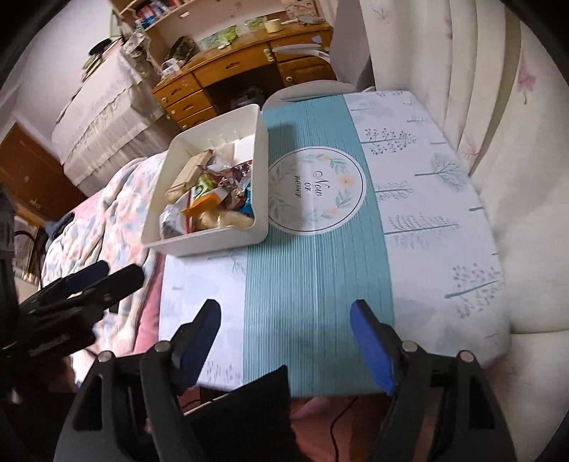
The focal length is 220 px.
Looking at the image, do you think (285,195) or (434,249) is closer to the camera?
(434,249)

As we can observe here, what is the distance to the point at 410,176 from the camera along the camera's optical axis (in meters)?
0.34

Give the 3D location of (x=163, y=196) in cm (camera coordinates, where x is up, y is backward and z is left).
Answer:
(10.8, -42.1, 27.0)

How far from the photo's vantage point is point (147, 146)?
1.29 m

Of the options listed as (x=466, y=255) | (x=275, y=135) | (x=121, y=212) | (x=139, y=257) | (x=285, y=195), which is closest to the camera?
(x=466, y=255)

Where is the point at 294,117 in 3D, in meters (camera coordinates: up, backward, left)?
(0.322, -0.480, -0.023)

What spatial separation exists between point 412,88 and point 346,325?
61.8 centimetres

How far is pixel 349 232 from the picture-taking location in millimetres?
336

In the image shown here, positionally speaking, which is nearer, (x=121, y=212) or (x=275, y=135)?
(x=275, y=135)

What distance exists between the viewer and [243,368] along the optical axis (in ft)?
0.99

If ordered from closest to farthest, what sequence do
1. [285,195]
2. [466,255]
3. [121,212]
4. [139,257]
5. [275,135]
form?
1. [466,255]
2. [285,195]
3. [275,135]
4. [139,257]
5. [121,212]

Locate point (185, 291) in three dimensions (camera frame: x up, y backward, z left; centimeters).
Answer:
(-9.0, -38.2, 19.2)

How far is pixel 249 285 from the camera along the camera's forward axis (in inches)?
13.83

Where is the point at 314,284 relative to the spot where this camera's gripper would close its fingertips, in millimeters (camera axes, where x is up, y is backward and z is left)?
(-22, -193, -43)

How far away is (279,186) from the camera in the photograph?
40.8 cm

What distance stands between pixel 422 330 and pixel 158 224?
0.51 metres

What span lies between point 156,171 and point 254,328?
81.9cm

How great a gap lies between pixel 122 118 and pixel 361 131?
1.58 metres

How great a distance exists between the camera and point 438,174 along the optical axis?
0.32 m

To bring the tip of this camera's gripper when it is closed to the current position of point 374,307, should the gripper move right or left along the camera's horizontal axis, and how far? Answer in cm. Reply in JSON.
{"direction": "right", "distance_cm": 12.6}

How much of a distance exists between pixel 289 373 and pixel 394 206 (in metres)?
0.31

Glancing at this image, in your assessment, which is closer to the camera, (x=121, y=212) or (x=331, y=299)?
(x=331, y=299)

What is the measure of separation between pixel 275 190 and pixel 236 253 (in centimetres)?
14.0

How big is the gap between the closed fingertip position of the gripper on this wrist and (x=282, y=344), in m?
0.20

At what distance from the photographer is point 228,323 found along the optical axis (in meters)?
0.34

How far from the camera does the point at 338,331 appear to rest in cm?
28.7

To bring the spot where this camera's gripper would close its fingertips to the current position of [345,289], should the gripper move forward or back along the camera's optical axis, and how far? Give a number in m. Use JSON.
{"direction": "forward", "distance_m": 0.178}
